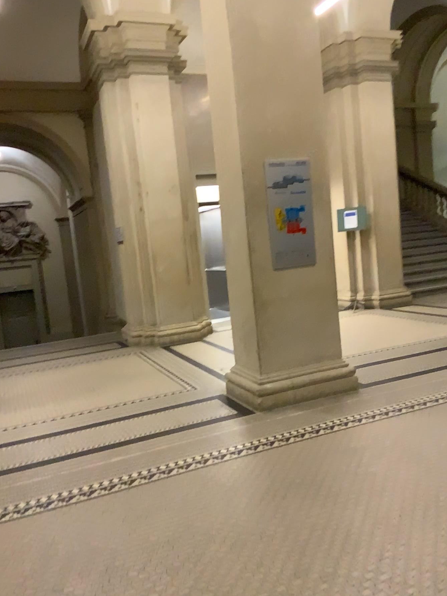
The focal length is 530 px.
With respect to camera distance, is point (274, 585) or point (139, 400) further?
point (139, 400)

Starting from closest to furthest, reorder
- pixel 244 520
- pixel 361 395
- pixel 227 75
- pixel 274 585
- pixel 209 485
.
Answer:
pixel 274 585 → pixel 244 520 → pixel 209 485 → pixel 227 75 → pixel 361 395

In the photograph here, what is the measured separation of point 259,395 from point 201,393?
65 cm

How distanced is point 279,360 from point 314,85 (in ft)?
7.84

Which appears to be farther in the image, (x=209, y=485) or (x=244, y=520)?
(x=209, y=485)

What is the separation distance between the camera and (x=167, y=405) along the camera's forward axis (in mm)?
4750

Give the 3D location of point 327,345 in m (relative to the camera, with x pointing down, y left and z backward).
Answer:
(0.43, -0.93, -4.76)

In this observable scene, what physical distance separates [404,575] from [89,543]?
1.49 meters

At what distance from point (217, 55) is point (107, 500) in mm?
3407

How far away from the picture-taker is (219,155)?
4.47 meters

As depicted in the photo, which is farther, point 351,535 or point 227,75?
point 227,75

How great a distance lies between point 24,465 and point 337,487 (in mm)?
2175

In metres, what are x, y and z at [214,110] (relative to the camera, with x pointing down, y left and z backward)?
(-1.56, 0.07, -4.40)

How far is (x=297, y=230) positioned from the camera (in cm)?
457

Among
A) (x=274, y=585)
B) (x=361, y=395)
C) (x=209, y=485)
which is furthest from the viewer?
(x=361, y=395)

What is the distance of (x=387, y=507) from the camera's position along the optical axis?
8.94 feet

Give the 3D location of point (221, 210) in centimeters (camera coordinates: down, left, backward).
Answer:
(-78, 1, -470)

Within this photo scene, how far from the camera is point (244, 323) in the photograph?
4.57m

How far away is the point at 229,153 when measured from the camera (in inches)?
175

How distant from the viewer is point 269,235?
4.46 meters

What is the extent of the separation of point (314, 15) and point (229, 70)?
92 centimetres

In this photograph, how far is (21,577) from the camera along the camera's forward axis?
242 centimetres

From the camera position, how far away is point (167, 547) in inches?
101
